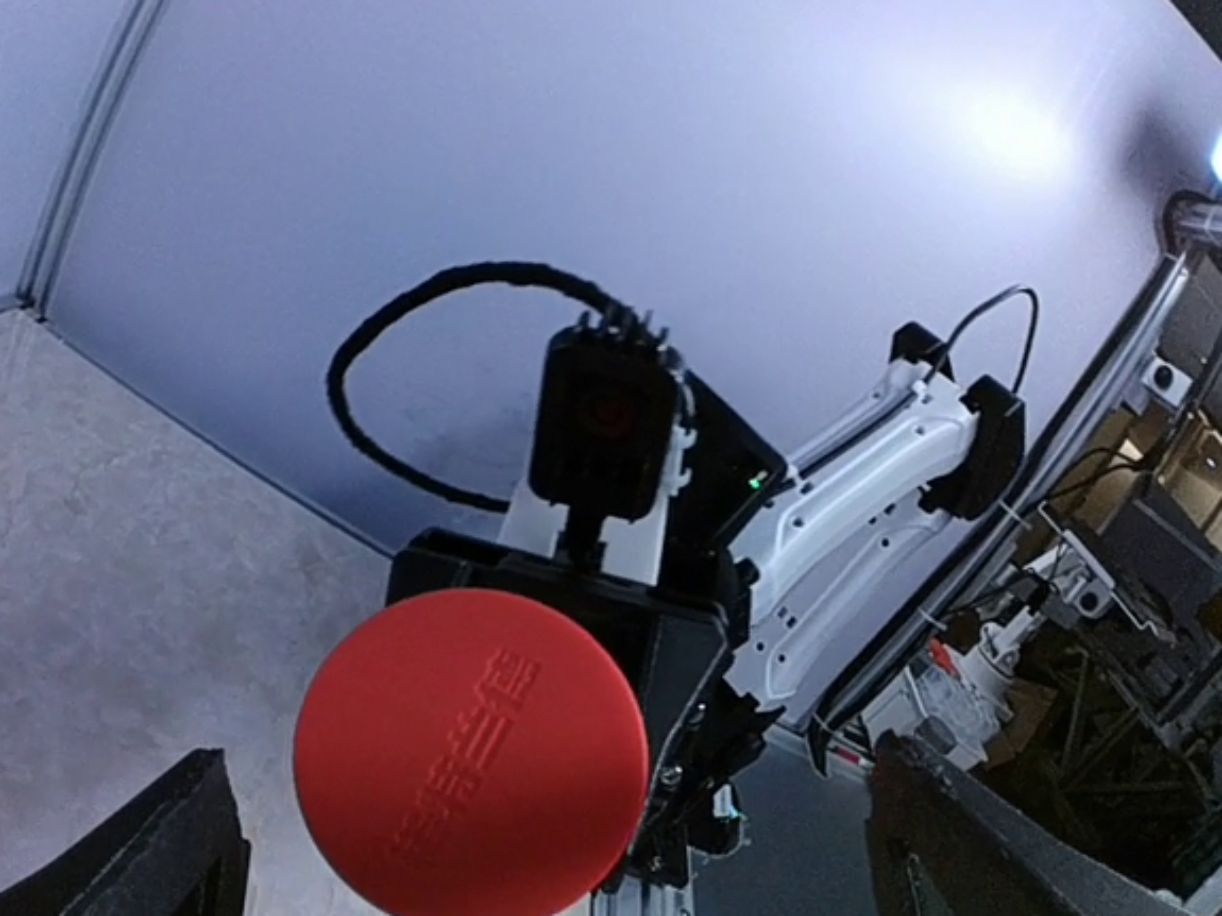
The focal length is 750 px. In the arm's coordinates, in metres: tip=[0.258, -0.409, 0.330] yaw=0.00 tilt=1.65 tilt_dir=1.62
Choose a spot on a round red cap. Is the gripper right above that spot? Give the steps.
Round red cap: pixel (472, 766)
Going straight down, the gripper lands at: (538, 809)
Offset right in the picture ≈ -0.010 m
Offset up in the picture ≈ 0.004 m
Picture right, in the arm's axes = (cos(yaw), sin(yaw)) = (cos(0.00), sin(0.00)) = (1.000, 0.000)
Picture up, in the arm's axes = (-sin(yaw), cos(yaw)) = (0.000, 1.000)
Move = offset right × picture right + offset up × picture up = -0.010 × (1.000, 0.000) + 0.004 × (0.000, 1.000) = (-0.010, 0.004) m
Target = tip + move = (0.258, -0.409) + (-0.010, 0.004) = (0.248, -0.405) m
Distance to move = √((-0.010)² + 0.004²) = 0.011 m
Lined up (within 0.02 m)? 0.011 < 0.02, so yes
